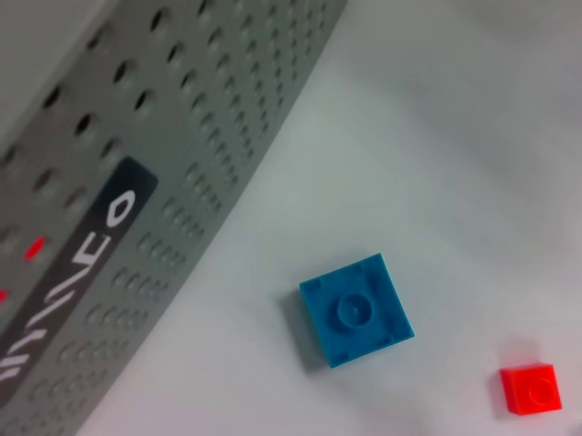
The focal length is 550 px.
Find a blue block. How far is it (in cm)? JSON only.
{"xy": [355, 308], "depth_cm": 20.1}
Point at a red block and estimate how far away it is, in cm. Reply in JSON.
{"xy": [530, 386], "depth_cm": 19.3}
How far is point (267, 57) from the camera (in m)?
0.146
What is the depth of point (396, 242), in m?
0.212
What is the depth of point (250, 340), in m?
0.205
